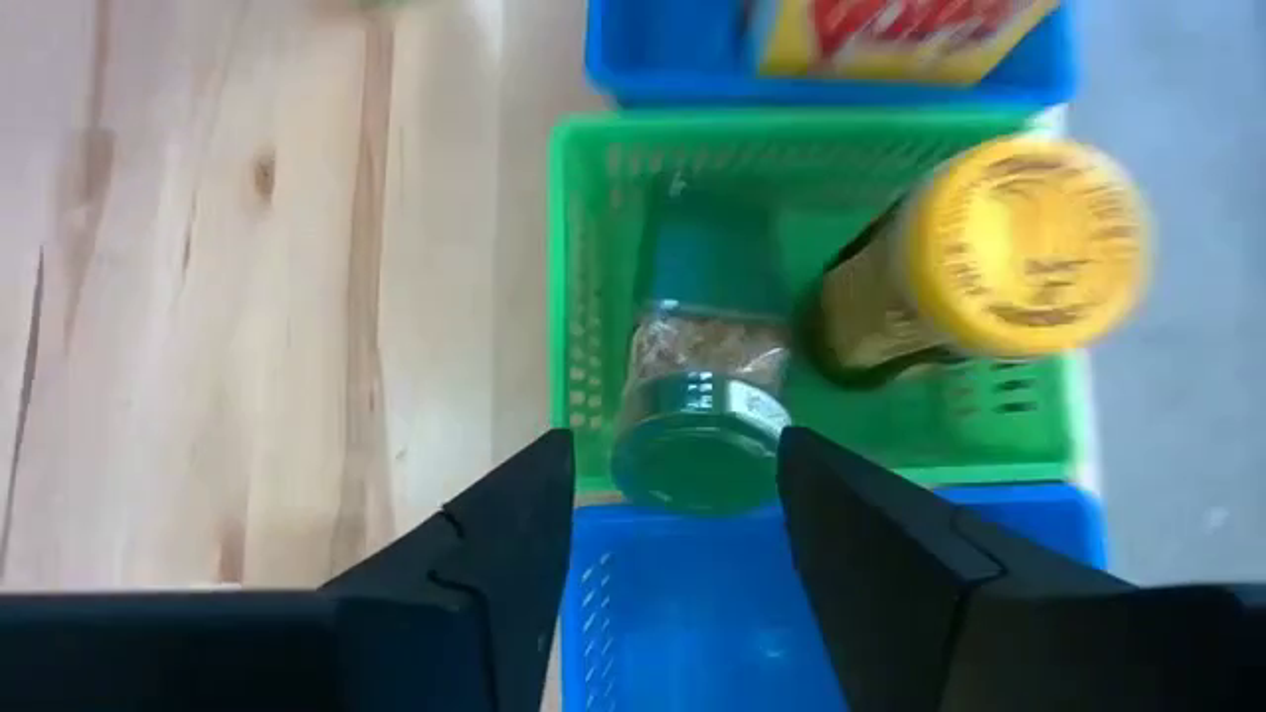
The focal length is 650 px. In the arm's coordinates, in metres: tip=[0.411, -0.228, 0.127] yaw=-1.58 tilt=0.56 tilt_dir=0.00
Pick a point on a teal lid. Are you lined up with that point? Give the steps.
Teal lid: at (691, 396)
Spot straight below the gripper: (676, 467)
Error right in the image ≈ 0.004 m
Error up in the image ≈ 0.016 m
Image right, in the arm's axes = (cos(yaw), sin(yaw)) = (cos(-1.58), sin(-1.58)) = (-0.009, -1.000)
Image up, in the arm's axes = (-sin(yaw), cos(yaw)) = (1.000, -0.009)
Move = error right · image right + error up · image up = 0.004 · (-0.009, -1.000) + 0.016 · (1.000, -0.009) = (0.016, -0.004) m
Target = tip + move = (0.411, -0.228) + (0.016, -0.004) = (0.427, -0.232) m
Length of the move = √(0.016² + (-0.004)²) = 0.016 m
Lined up (within 0.02 m)? 0.016 < 0.02, so yes
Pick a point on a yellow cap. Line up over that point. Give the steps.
Yellow cap: at (982, 267)
Spot straight below the gripper: (676, 467)
Error right in the image ≈ 0.064 m
Error up in the image ≈ 0.041 m
Image right, in the arm's axes = (cos(yaw), sin(yaw)) = (cos(-1.58), sin(-1.58)) = (-0.009, -1.000)
Image up, in the arm's axes = (-sin(yaw), cos(yaw)) = (1.000, -0.009)
Move = error right · image right + error up · image up = 0.064 · (-0.009, -1.000) + 0.041 · (1.000, -0.009) = (0.040, -0.064) m
Target = tip + move = (0.411, -0.228) + (0.040, -0.064) = (0.451, -0.292) m
Length of the move = √(0.040² + (-0.064)²) = 0.075 m
Lined up already (within 0.02 m)? 0.075 ≥ 0.02, so no
